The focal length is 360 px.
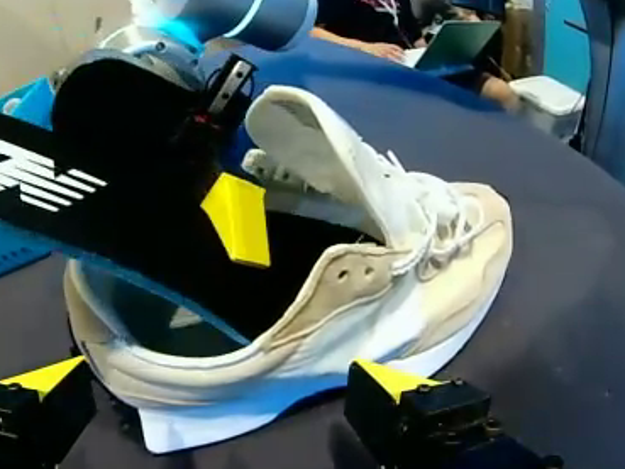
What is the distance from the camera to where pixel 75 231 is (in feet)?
0.286

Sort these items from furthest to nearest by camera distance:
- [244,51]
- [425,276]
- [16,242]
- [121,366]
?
1. [244,51]
2. [16,242]
3. [425,276]
4. [121,366]

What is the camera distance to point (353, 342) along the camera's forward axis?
16.2 centimetres

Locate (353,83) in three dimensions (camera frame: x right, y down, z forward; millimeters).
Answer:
(80, -253, 575)

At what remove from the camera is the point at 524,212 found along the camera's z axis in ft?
1.003

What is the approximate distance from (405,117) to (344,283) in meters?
0.384

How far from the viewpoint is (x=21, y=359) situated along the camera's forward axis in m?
0.207

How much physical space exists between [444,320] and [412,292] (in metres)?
0.030

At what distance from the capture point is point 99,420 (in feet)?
0.590

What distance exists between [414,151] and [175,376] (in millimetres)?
351

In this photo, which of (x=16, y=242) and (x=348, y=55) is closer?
(x=16, y=242)

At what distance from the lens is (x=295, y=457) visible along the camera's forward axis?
0.560 ft

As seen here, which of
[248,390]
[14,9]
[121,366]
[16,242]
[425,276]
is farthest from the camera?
[14,9]

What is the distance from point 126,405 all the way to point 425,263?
200 millimetres

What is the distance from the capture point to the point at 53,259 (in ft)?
0.976

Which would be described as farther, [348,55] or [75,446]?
[348,55]

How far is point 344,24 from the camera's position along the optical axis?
1.287 meters

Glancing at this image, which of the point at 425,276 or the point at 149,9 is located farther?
the point at 149,9

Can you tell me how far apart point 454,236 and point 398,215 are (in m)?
0.051

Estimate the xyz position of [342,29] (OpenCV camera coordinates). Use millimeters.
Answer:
(169, -826, 1301)

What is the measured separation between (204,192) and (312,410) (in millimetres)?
137

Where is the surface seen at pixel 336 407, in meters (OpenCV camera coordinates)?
(0.018, 0.100, 0.194)

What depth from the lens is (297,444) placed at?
17.7 cm
